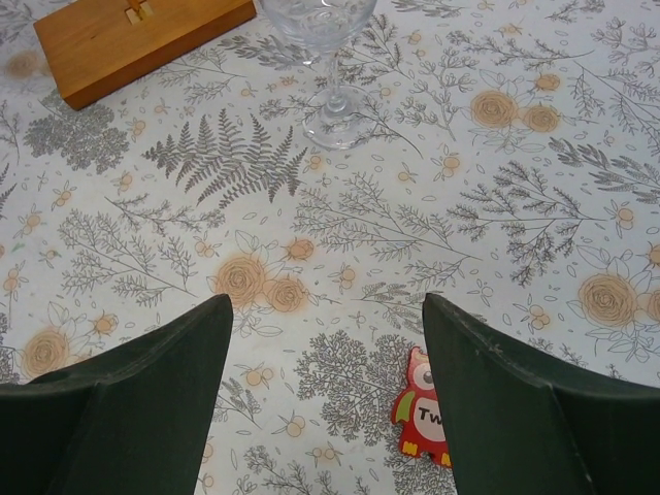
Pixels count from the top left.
What is the distance between the camera and the small red owl block in m? Just the number.
0.268

Which way should I jog the tool to line it up with the small red owl block, left or right?
right

